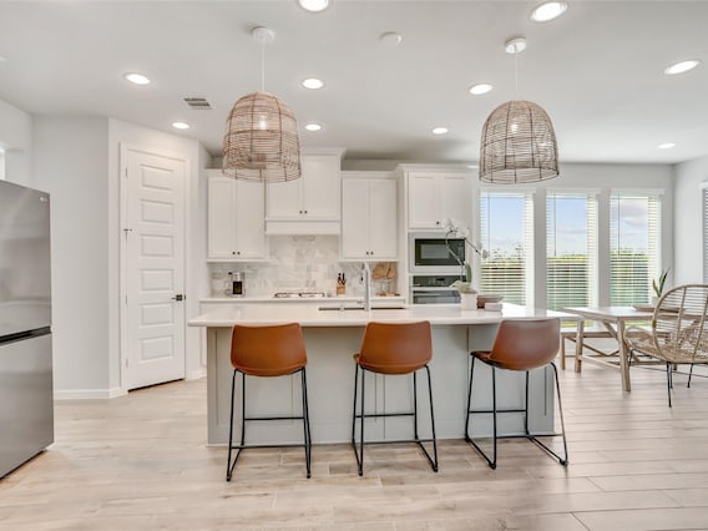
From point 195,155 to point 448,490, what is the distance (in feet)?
13.2

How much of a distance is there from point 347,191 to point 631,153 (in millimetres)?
3598

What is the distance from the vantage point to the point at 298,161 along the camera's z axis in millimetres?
2453

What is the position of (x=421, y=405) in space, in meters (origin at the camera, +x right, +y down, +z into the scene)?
(0.47, 0.97, 2.83)

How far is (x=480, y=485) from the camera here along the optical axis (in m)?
2.26

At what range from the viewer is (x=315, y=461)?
8.26 feet

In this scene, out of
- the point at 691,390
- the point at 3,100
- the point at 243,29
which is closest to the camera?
the point at 243,29

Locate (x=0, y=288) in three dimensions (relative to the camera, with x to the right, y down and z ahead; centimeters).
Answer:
(-201, 13, 228)

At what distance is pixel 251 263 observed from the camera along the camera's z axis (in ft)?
16.7

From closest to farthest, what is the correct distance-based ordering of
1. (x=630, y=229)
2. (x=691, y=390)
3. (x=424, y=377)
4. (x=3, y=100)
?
1. (x=424, y=377)
2. (x=3, y=100)
3. (x=691, y=390)
4. (x=630, y=229)

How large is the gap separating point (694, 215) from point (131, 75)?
661 centimetres

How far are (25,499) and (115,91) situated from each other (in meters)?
2.86

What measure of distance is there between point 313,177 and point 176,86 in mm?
1911

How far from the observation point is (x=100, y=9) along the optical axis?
220 cm

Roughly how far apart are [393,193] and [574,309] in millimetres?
2423

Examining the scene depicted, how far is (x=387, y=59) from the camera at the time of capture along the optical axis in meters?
2.75

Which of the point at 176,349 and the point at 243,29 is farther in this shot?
the point at 176,349

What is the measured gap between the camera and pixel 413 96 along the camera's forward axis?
133 inches

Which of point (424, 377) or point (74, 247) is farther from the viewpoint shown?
point (74, 247)

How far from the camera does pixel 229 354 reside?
2.46 meters

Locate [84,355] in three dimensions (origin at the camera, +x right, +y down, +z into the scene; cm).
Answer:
(-252, 84, 376)

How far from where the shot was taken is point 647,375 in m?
4.55

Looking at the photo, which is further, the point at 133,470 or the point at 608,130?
the point at 608,130
